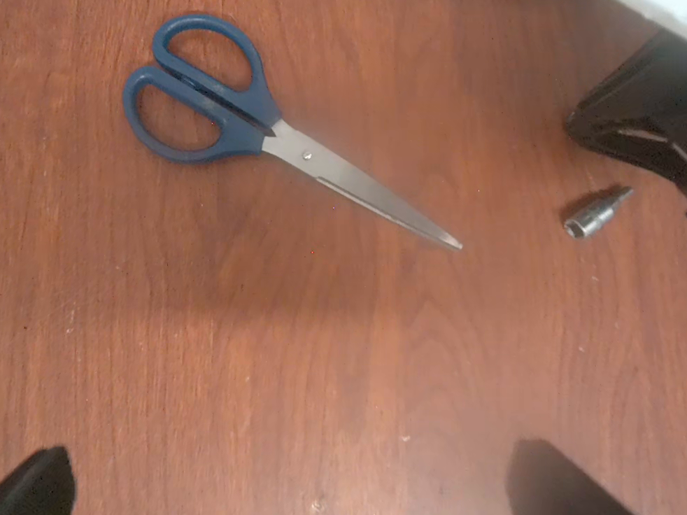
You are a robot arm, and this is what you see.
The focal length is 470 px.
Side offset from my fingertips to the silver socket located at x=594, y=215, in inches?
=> Approximately 5.3 inches right.
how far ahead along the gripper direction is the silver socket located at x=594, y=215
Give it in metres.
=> Close to 0.122 metres.
